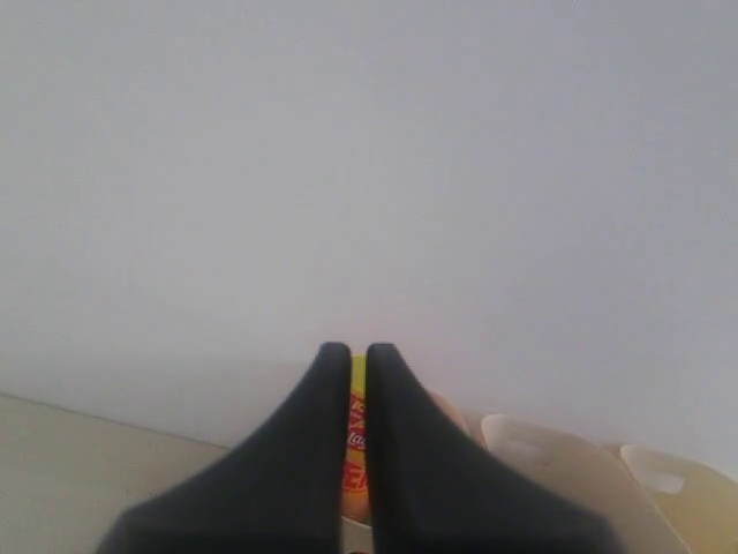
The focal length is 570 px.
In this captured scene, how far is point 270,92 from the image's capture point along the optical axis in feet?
1.82

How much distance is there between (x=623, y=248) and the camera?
0.62 metres

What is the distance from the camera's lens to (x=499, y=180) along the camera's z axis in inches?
23.08

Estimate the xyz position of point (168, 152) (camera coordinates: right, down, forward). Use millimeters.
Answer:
(-199, -98, 574)

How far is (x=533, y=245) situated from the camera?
2.010 feet

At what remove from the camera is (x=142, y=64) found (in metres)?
0.54

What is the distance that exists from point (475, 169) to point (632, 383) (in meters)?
0.33

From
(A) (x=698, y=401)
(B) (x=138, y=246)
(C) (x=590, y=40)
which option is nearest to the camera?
(C) (x=590, y=40)

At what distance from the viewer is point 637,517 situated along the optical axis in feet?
1.99

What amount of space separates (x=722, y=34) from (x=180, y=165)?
0.54 m

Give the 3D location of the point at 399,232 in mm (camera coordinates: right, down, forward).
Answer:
(35, -19, 607)

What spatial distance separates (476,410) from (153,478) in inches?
14.62

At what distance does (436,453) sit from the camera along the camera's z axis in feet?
0.24

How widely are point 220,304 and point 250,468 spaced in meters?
0.58

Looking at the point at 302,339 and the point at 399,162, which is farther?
the point at 302,339

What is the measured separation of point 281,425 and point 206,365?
1.992 ft

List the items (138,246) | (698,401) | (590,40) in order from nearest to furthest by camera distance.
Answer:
1. (590,40)
2. (138,246)
3. (698,401)

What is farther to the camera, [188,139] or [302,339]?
[302,339]

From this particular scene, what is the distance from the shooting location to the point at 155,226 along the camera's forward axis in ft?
1.96

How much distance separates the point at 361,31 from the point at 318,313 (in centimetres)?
29.8

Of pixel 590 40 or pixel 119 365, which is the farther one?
pixel 119 365

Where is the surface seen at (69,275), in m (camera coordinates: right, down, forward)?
(-0.317, 0.026, 0.611)

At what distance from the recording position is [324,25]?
531mm
